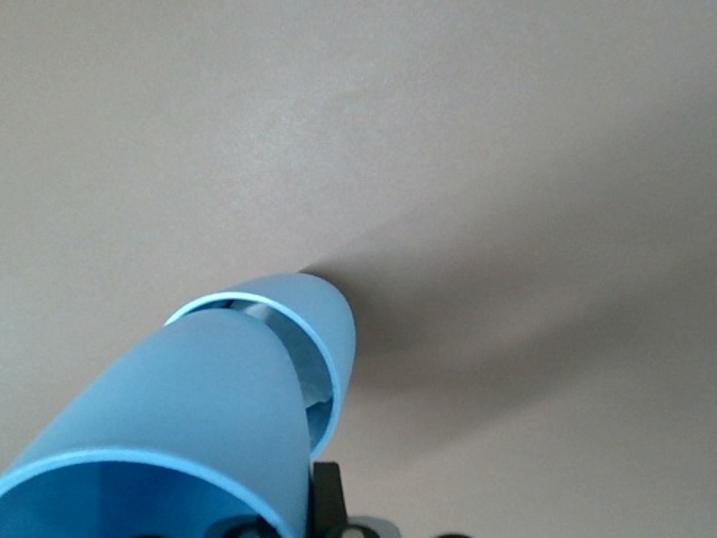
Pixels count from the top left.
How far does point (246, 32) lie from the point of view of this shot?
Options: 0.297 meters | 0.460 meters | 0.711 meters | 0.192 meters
0.297 meters

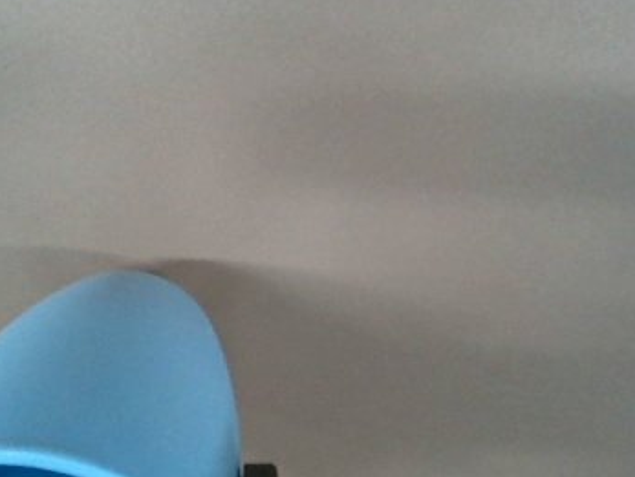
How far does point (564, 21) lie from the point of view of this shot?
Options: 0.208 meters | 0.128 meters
0.208 meters

